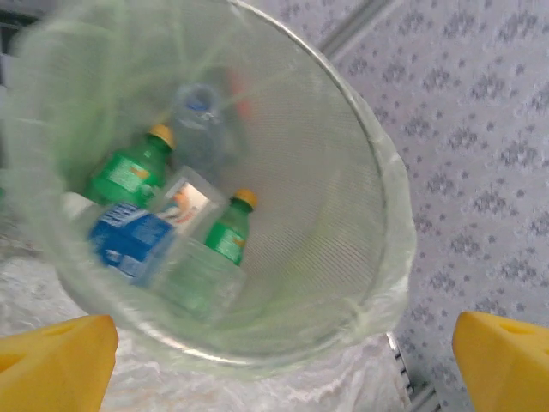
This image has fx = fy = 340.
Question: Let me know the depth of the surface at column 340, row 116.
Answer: Approx. 12.3 in

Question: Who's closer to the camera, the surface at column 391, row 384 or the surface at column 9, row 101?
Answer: The surface at column 9, row 101

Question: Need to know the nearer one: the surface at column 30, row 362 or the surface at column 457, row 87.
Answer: The surface at column 30, row 362

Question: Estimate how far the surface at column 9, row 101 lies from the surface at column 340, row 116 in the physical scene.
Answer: Approx. 9.6 in

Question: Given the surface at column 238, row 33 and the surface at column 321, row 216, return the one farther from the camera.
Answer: The surface at column 321, row 216

